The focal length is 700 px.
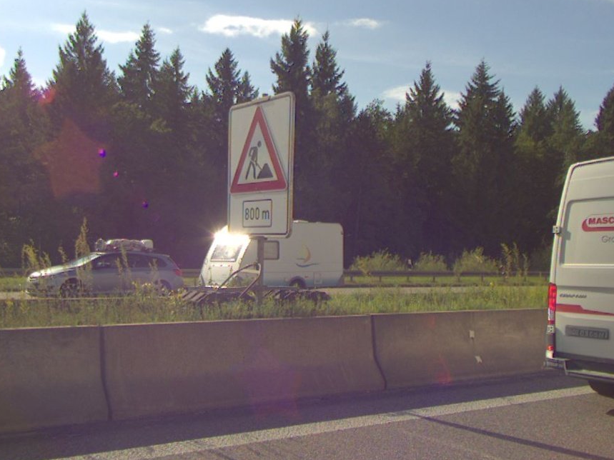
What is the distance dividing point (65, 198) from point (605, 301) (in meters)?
58.1

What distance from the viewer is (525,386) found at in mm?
8517

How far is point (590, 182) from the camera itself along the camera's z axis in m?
7.29

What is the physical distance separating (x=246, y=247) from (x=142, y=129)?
5045 centimetres

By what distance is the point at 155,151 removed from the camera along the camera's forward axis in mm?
71095

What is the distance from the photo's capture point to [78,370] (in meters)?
6.19

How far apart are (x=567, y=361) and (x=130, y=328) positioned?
4.25 meters

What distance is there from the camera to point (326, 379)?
313 inches

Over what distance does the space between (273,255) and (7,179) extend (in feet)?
185

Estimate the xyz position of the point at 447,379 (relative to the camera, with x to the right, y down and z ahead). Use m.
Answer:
(1.66, 1.76, 8.93)

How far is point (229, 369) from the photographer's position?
23.6ft

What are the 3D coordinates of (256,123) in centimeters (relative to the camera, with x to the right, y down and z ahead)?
(-62, -124, 858)

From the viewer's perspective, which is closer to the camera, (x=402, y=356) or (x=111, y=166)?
(x=402, y=356)

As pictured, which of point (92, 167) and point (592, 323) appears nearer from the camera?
point (592, 323)

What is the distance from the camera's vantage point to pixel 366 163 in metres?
82.3

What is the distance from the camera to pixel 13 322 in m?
5.92

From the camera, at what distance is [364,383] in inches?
324

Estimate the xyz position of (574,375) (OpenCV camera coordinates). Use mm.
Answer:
(2481, 1329, 7131)

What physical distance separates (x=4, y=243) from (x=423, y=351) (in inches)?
2236

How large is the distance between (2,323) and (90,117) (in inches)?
2386

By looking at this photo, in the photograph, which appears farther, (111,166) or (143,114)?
(143,114)

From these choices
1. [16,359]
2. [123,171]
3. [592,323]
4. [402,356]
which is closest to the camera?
[16,359]

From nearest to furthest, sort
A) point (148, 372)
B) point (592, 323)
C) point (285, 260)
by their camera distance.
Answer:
point (148, 372)
point (592, 323)
point (285, 260)
